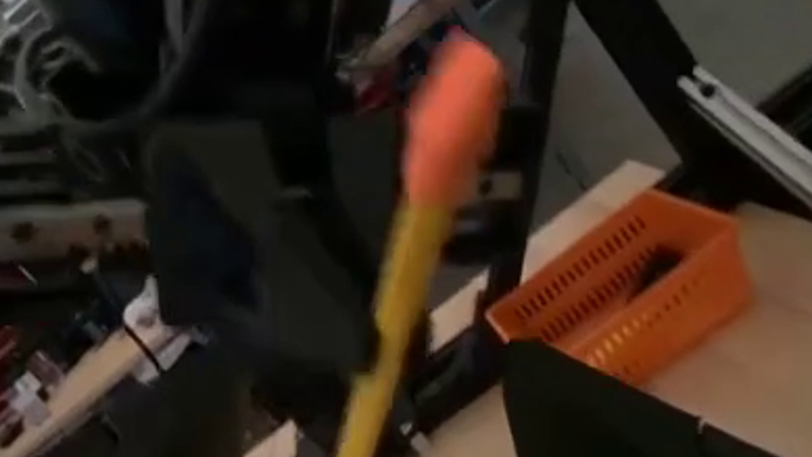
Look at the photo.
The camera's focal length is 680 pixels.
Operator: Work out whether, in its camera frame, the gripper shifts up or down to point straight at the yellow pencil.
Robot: up
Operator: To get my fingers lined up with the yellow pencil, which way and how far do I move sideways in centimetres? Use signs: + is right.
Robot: +1.0
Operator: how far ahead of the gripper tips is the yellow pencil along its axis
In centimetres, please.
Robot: 0.8
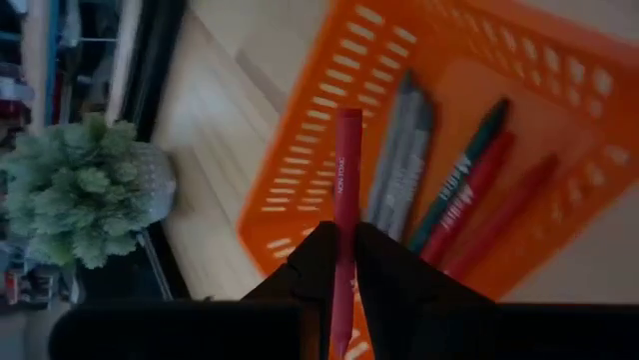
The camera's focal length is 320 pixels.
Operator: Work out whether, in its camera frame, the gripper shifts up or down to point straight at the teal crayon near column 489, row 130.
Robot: up
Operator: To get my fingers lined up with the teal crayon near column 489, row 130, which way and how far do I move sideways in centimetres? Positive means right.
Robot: +6.3
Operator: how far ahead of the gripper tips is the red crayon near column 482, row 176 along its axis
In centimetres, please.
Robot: 3.7
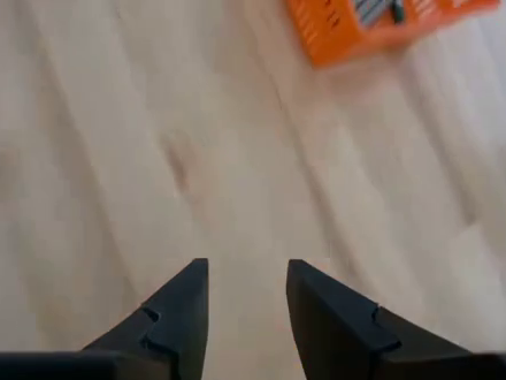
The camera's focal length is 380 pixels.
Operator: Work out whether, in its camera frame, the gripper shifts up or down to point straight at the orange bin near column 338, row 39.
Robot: up
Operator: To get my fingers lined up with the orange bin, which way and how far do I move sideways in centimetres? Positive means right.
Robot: +6.6
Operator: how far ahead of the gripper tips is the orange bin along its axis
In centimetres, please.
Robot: 16.4
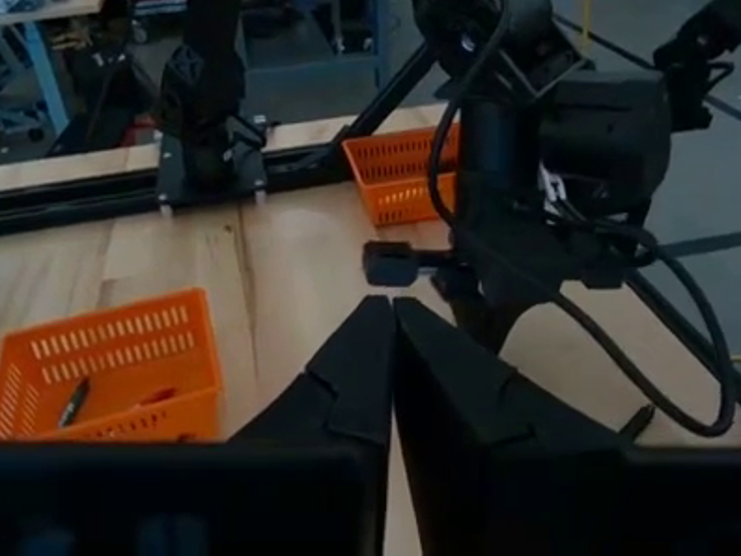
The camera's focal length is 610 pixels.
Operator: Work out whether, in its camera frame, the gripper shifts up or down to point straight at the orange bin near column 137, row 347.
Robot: down
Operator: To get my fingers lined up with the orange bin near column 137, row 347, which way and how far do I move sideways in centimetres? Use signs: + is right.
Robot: -18.0
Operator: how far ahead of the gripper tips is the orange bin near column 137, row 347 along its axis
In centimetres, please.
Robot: 32.9
